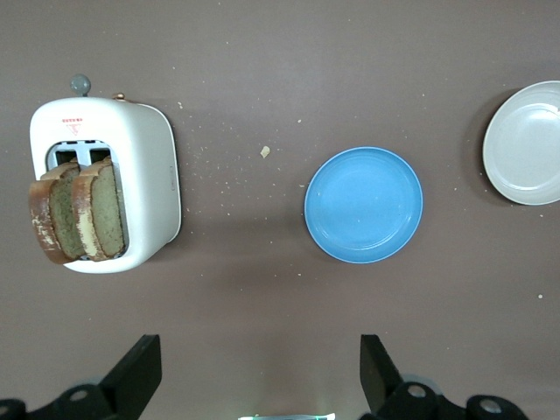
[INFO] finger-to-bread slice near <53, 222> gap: 30 cm
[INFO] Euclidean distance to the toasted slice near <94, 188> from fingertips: 29 cm
